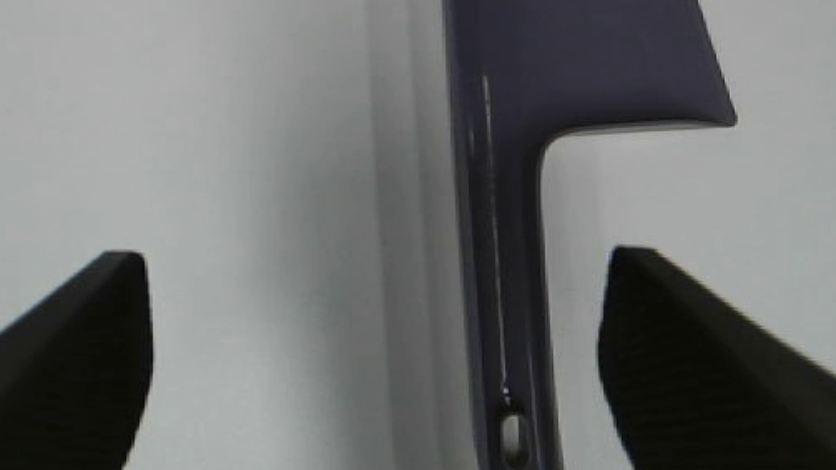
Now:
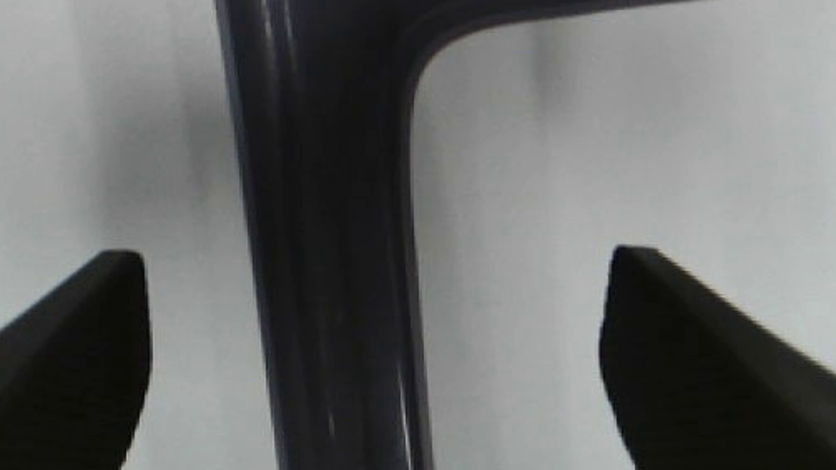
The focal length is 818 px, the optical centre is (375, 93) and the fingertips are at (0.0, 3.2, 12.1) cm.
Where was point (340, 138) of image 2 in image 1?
[504, 189]
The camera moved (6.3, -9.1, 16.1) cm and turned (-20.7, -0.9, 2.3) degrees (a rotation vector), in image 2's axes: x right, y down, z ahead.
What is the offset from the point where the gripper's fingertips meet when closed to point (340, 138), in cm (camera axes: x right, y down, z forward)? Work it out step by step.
Same point in image 1: (504, 189)
Lens distortion: small
Without the rotation = (504, 189) rotated by (20.7, 0.9, -2.3) degrees = (518, -117)
Shift in y = -117 − 138 = -255 px
Pixels from centre = -117 − 93 = -210 px
Depth = (focal length × move down − pixels from centre × move ahead) ÷ shift = (818 × (-9.1) − (-210) × 16.1) ÷ (-255) = (-7443.8 − (-3381)) ÷ (-255) = -4062.8 ÷ (-255) = 15.9 cm
Right of the camera = (x − centre x) × depth ÷ focal length = (340 − 375) × 15.9 ÷ 818 = -0.7 cm
Down from the camera = (y − centre y) × depth ÷ focal length = (138 − 93) × 15.9 ÷ 818 = 0.9 cm
Offset = (right, down, depth) − fingertips = (-0.7, 0.9, 15.9) − (0.0, 3.2, 12.1) = (-0.7, -2.3, 3.8) cm
Is that point where the fingertips would close? no
